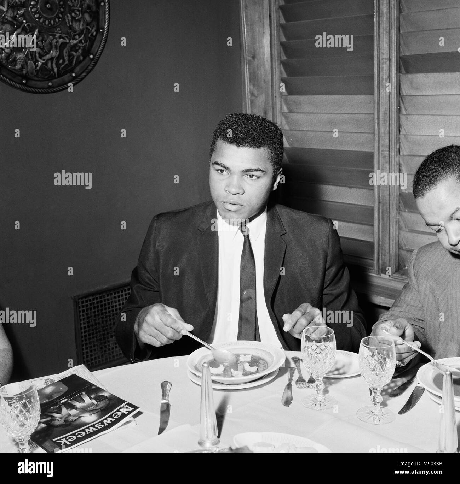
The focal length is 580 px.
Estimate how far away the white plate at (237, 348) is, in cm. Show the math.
Edges: (188, 369), (285, 355)
True span across the line of sight ≈ 30.0 cm
Span in the image = sqrt((285 - 188)^2 + (369 - 355)^2) = 98 px
Distance from the camera = focal length * true span / span in the image = 580 * 30.0 / 98 = 177.6 cm
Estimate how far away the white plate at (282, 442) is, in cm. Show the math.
Edges: (234, 446), (325, 446)
True span across the line of sight ≈ 19.9 cm
Span in the image = 325 - 234 = 91 px
Distance from the camera = focal length * true span / span in the image = 580 * 19.9 / 91 = 126.8 cm
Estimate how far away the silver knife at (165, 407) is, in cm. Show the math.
Edges: (166, 380), (163, 432)
True span across the line of sight ≈ 13.5 cm
Span in the image = sqrt((166 - 163)^2 + (432 - 380)^2) = 52 px
Distance from the camera = focal length * true span / span in the image = 580 * 13.5 / 52 = 150.6 cm
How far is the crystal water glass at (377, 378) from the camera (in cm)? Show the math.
Edges: (377, 335), (375, 424)
True span across the line of sight ≈ 22.3 cm
Span in the image = sqrt((377 - 375)^2 + (424 - 335)^2) = 89 px
Distance from the camera = focal length * true span / span in the image = 580 * 22.3 / 89 = 145.3 cm
